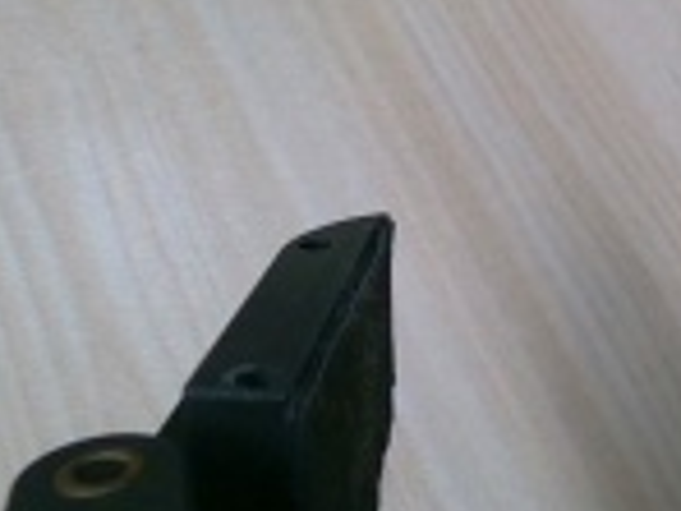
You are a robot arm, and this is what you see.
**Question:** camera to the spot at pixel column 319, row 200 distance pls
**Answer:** approx. 0.171 m

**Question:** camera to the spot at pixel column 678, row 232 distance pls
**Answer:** approx. 0.151 m

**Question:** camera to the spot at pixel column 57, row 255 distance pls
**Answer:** approx. 0.184 m

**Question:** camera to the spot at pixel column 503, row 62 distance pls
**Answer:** approx. 0.166 m

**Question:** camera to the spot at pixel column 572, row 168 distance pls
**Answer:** approx. 0.159 m

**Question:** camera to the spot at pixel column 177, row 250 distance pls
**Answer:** approx. 0.177 m

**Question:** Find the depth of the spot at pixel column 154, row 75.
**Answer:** approx. 0.186 m

